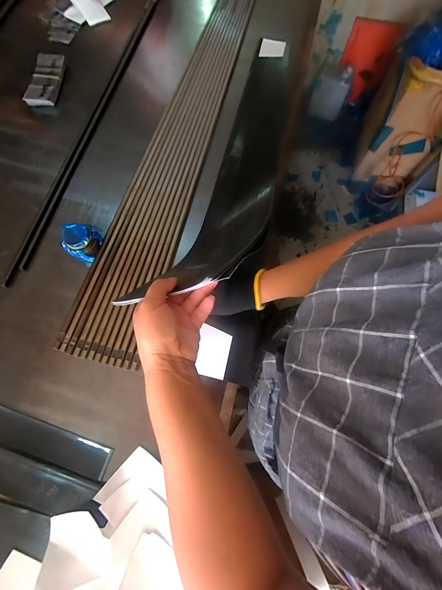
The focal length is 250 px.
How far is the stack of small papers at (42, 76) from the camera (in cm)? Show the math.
Opposite edges: (54, 54), (37, 107)
Physical size: about 14.7 cm
Size in the image = sqrt((54 - 37)^2 + (107 - 54)^2) = 56 px
Depth = focal length * physical size / size in the image = 250 * 14.7 / 56 = 65.6 cm
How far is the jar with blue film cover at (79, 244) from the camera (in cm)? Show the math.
Opposite edges: (61, 231), (99, 249)
Physical size: about 8.6 cm
Size in the image = sqrt((99 - 61)^2 + (249 - 231)^2) = 42 px
Depth = focal length * physical size / size in the image = 250 * 8.6 / 42 = 51.2 cm
